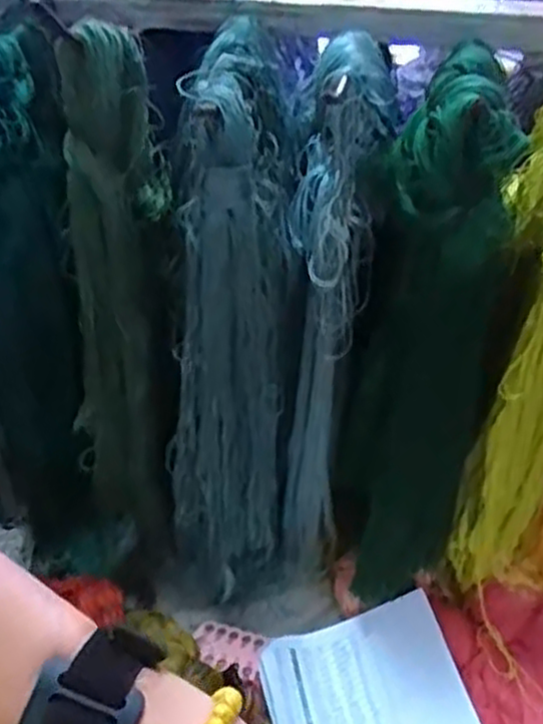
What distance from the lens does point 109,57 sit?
590 millimetres

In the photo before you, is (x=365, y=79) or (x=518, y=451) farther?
(x=518, y=451)

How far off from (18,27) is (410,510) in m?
0.587

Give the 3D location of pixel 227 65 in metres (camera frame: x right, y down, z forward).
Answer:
(-0.034, -0.231, 0.611)

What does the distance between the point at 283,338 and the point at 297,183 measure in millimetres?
140

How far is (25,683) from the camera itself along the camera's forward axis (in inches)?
9.37

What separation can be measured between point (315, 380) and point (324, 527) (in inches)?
9.24

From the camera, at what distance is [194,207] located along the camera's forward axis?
633 mm

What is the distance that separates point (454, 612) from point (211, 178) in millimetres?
549

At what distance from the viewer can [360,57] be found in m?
0.616

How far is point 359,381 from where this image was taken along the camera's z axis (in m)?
0.765

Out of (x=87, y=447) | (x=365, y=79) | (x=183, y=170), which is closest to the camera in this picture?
(x=365, y=79)

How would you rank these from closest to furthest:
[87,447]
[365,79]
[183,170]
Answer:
1. [365,79]
2. [183,170]
3. [87,447]

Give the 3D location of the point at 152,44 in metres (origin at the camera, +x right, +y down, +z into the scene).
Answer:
(-0.103, -0.275, 0.679)

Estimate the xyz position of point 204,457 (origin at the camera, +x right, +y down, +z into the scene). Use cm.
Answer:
(-6.9, 9.9, 78.0)

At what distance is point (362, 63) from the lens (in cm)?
61.4

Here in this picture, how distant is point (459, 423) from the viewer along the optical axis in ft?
2.476

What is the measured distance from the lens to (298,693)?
80.2cm

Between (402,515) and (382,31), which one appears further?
(402,515)

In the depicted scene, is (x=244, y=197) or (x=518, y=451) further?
(x=518, y=451)

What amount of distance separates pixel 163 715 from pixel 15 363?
23.06 inches

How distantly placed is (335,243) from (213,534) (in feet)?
1.199

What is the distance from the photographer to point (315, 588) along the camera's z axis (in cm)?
93.3
